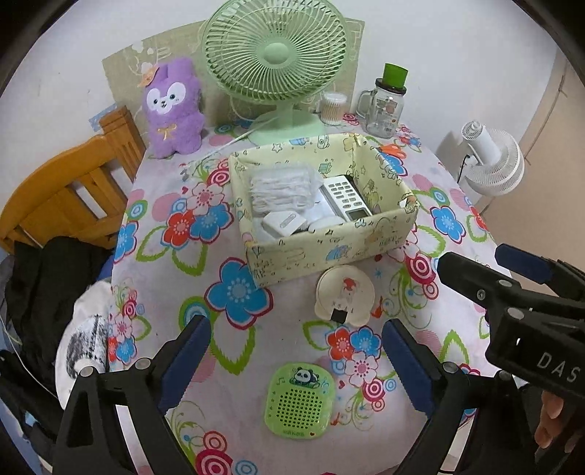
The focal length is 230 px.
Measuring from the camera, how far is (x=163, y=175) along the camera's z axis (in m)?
0.381

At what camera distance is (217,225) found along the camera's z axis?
0.320 metres

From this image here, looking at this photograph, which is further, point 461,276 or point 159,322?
point 159,322

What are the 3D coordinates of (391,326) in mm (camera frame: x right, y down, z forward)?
(48, 36, 101)

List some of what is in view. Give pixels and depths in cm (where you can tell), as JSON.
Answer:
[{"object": "white remote control", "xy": [344, 197], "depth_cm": 31.5}, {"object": "small white case", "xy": [283, 222], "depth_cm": 28.2}, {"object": "white floor fan", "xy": [489, 160]}, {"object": "purple plush toy", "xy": [171, 106], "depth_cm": 31.8}, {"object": "wooden chair", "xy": [72, 190]}, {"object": "round cream compact", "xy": [346, 292], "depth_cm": 26.6}]

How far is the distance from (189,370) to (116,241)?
0.835 metres

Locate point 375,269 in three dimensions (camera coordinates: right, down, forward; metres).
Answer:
(0.110, 0.020, 0.293)

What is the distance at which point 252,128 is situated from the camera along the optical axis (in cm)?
43.6

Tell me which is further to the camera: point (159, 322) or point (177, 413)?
point (159, 322)

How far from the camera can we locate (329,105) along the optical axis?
42.7 centimetres

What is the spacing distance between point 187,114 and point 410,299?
0.511 metres

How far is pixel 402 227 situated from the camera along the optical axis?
23.9cm

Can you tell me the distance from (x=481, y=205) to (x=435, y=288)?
4.166ft

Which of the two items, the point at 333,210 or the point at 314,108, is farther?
the point at 314,108

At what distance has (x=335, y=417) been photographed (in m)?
0.202

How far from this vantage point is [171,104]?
316 mm

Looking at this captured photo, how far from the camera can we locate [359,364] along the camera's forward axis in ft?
0.762

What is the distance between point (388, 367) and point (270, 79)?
41.5cm
